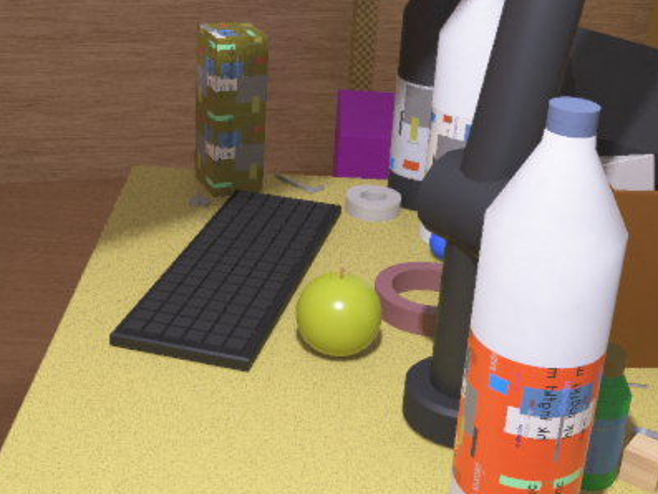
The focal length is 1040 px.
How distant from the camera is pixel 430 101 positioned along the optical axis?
3.900ft

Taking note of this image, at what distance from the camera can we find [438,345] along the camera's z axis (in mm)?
828

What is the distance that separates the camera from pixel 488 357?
2.199 feet

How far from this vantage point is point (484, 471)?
69.9 centimetres

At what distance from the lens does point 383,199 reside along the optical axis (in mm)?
1247

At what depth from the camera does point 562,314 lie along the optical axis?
2.085ft

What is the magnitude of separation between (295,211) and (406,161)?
0.491ft

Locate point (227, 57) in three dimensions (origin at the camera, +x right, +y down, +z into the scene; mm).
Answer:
(-115, -216, 1178)

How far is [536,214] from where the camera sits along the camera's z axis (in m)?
0.624

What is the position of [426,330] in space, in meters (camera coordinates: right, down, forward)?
(0.091, 0.078, 0.983)

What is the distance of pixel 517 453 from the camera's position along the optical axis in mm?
681

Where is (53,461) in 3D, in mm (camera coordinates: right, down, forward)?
(-205, 160, 782)

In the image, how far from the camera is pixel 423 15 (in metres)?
1.154
